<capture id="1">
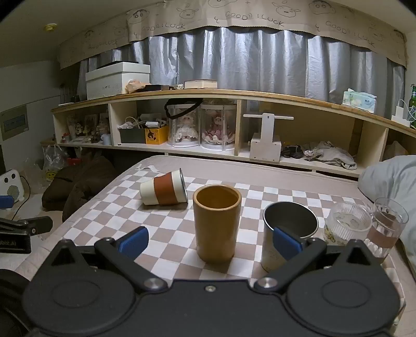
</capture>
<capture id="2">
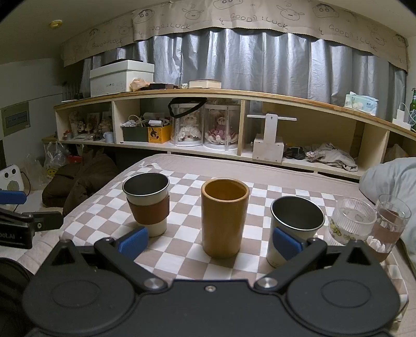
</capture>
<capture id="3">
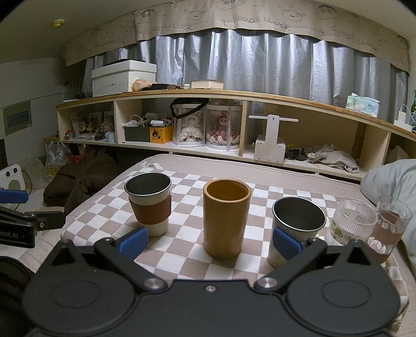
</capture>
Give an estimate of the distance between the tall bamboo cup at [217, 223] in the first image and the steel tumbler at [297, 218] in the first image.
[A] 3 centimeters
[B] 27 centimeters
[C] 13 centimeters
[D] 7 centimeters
[C]
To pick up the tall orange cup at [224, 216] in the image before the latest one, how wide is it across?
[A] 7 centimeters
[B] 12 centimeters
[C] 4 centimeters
[A]
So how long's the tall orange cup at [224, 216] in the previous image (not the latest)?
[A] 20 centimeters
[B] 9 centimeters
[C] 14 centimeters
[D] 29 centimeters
[C]
